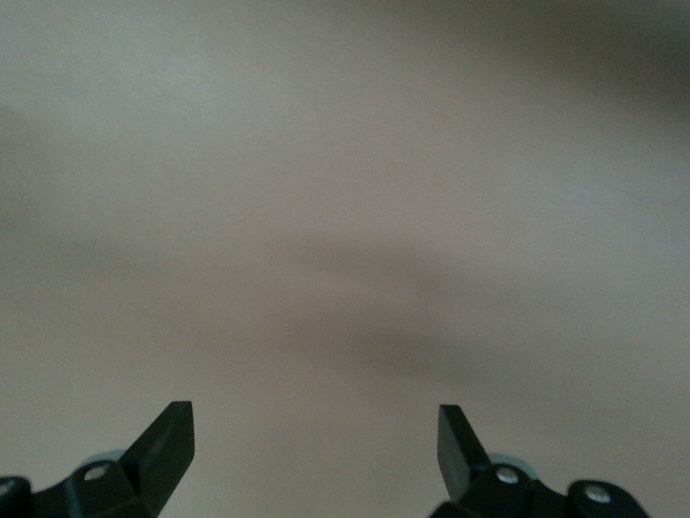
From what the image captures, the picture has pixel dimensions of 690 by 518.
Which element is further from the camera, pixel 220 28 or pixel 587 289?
pixel 587 289

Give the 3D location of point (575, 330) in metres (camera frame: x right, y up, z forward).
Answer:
(0.254, -0.078, 0.464)

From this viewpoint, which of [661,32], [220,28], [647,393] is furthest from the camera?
[647,393]

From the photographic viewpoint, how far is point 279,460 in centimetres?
47.4

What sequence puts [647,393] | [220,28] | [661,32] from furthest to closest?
[647,393] > [661,32] > [220,28]

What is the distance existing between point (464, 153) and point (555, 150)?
0.313 ft

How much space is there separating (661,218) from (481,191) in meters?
0.203

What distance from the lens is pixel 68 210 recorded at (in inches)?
15.78

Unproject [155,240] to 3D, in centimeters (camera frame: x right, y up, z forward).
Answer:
(-19.1, 2.0, 41.2)

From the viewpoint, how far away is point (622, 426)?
0.495 m

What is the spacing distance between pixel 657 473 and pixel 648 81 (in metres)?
0.461

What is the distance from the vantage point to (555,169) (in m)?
0.425

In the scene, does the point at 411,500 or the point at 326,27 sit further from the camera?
the point at 411,500

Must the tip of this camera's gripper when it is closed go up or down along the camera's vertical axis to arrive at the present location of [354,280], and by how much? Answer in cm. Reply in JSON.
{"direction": "up", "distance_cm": 4.0}

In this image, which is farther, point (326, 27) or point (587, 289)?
point (587, 289)

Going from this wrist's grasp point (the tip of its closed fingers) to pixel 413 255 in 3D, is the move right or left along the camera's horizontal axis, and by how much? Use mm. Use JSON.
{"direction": "right", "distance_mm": 79}

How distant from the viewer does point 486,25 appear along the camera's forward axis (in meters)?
0.391

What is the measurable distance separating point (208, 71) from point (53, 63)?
0.137m

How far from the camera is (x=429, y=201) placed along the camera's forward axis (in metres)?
0.423

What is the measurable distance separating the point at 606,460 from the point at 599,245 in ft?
0.883

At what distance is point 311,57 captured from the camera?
0.388 meters

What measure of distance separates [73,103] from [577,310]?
0.550 metres

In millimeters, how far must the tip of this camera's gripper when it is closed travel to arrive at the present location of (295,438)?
340

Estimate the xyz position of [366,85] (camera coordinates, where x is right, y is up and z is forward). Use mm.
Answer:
(17, 166, 396)

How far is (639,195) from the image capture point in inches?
17.18

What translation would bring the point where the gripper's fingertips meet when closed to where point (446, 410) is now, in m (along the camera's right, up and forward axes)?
(0.044, 0.009, -0.024)

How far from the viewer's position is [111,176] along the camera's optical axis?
0.397m
